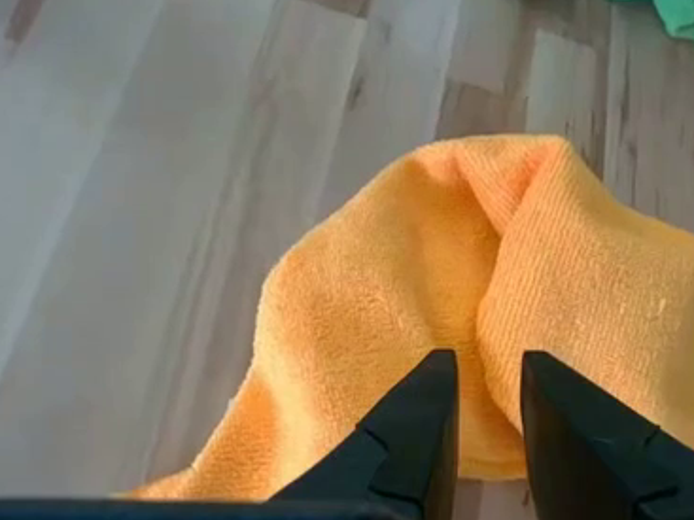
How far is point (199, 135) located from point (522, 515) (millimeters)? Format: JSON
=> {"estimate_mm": 206}
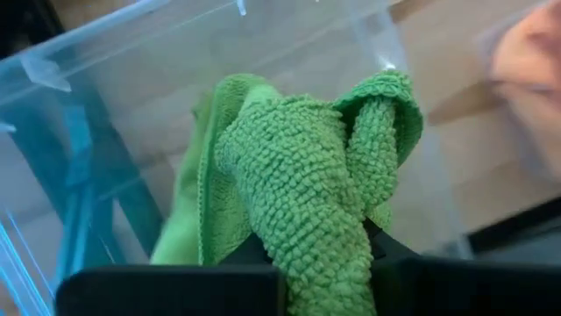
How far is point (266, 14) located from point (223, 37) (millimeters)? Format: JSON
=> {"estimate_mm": 42}
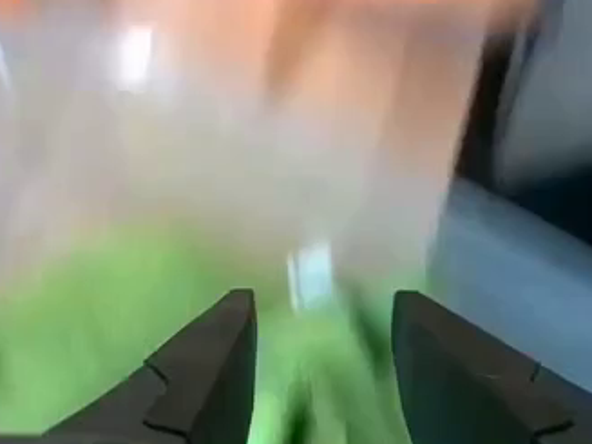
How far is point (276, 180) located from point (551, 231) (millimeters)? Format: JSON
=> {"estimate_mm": 192}
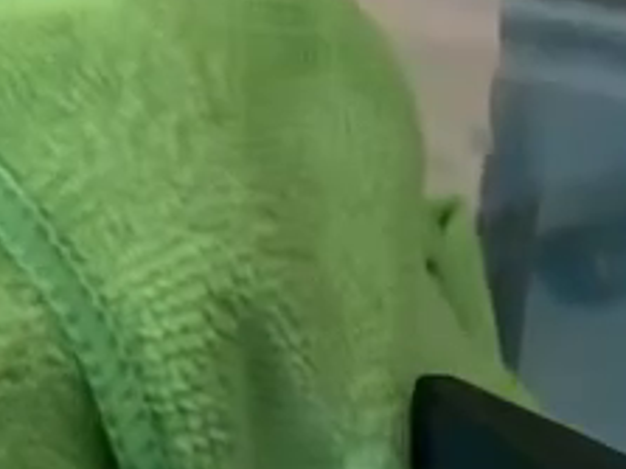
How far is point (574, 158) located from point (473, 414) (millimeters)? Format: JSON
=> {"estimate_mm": 275}
